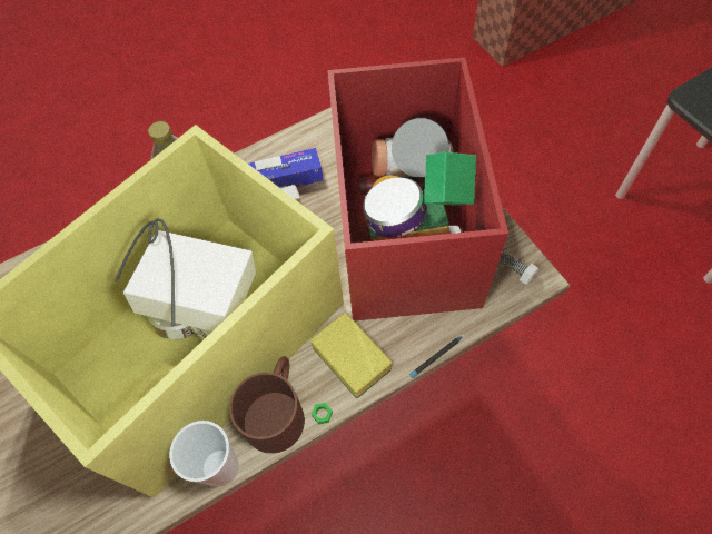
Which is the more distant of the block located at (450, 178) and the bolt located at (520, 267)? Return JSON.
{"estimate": "bolt"}
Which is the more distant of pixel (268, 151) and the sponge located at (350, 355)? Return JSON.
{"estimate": "pixel (268, 151)"}
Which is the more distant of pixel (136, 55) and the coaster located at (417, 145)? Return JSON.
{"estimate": "pixel (136, 55)"}
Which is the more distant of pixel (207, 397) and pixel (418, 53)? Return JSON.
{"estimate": "pixel (418, 53)"}
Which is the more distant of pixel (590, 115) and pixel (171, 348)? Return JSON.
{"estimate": "pixel (590, 115)"}
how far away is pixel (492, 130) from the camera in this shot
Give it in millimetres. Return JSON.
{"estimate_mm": 2232}
